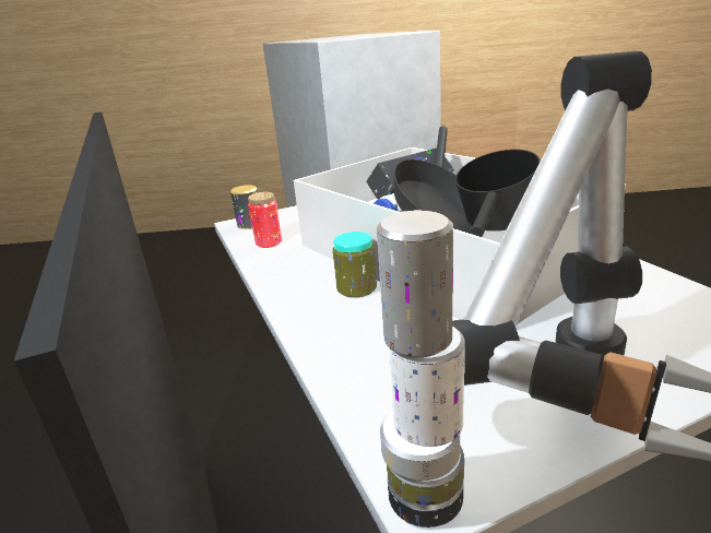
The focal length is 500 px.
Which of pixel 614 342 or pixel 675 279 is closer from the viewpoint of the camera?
pixel 614 342

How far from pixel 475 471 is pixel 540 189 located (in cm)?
35.2

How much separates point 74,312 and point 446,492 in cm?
39.0

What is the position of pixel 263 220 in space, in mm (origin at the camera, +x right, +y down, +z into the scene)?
(-229, -116, 1242)

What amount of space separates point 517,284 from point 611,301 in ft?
0.77

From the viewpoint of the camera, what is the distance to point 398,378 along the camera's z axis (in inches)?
18.97

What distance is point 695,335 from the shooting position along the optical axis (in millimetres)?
807

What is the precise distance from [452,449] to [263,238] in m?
0.87

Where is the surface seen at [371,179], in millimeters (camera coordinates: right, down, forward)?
(37, -206, 1181)

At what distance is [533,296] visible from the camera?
0.89 m

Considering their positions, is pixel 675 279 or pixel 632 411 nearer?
pixel 632 411

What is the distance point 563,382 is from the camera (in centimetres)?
52.0

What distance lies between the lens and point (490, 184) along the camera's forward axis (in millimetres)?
1125

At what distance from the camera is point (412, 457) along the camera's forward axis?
498 millimetres

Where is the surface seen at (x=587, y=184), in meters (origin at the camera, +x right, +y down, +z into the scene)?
(0.322, -0.115, 0.695)

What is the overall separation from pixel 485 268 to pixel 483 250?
0.03 metres

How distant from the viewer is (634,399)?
0.51 m

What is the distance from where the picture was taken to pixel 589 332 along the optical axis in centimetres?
75.5

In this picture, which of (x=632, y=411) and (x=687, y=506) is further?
(x=687, y=506)

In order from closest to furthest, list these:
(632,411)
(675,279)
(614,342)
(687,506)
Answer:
(632,411) → (614,342) → (675,279) → (687,506)

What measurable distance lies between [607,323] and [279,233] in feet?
2.63

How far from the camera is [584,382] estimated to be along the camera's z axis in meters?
0.51

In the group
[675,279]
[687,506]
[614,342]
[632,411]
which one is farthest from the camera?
[687,506]
